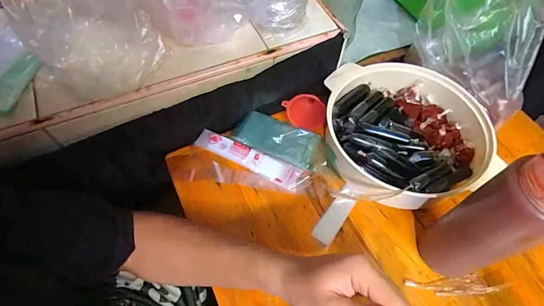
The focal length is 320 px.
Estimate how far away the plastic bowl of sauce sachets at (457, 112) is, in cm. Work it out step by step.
Edge pixels: (325, 135), (496, 135)
Real span: about 26.3 cm
Span in pixels = 496 - 325 = 171 px
Depth = focal length * real span / span in pixels = 320 * 26.3 / 171 = 49.2 cm
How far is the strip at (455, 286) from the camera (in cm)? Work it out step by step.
Edge pixels: (403, 281), (508, 285)
Real span: about 13.5 cm
Span in pixels = sqrt((508 - 403)^2 + (285 - 281)^2) = 105 px
Depth = focal length * real span / span in pixels = 320 * 13.5 / 105 = 41.1 cm
